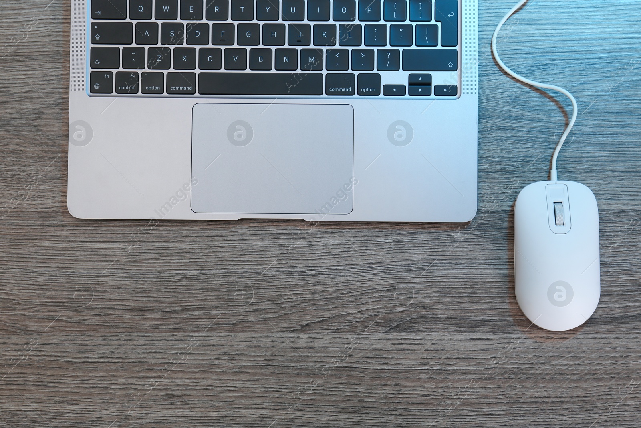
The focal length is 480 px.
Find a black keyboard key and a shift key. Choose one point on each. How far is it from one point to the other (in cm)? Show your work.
Black keyboard key: at (259, 84), depth: about 36.0 cm
Shift key: at (429, 59), depth: about 36.0 cm
Gap across the image: about 13.0 cm
Depth gap = 36.0 - 36.0 = 0.0 cm
Straight-line distance = sqrt(gap across the image^2 + depth gap^2) = sqrt(13.0^2 + 0.0^2) = 13.0 cm
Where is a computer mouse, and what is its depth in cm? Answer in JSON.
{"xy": [556, 253], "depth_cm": 34.3}
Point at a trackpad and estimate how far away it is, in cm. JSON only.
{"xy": [272, 158], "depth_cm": 35.8}
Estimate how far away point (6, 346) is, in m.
0.37
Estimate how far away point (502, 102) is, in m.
0.38
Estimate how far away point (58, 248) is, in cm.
37.3
